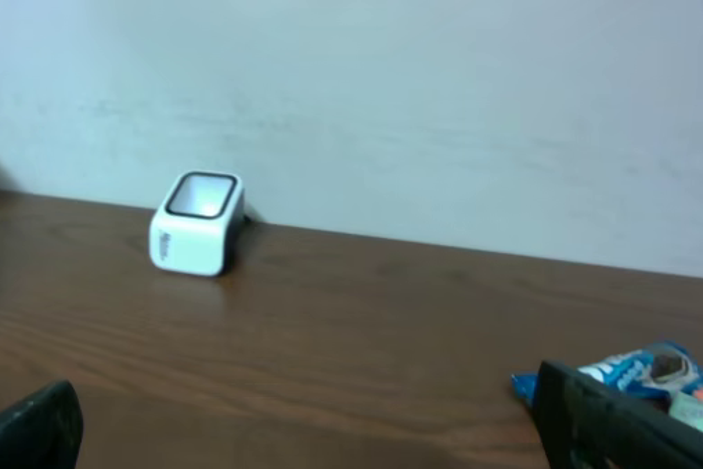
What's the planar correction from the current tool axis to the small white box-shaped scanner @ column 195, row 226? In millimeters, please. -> 112 millimeters left and 114 millimeters down
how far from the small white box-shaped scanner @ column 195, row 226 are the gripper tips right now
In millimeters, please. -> approx 421 millimeters
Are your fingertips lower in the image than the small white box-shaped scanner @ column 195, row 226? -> yes
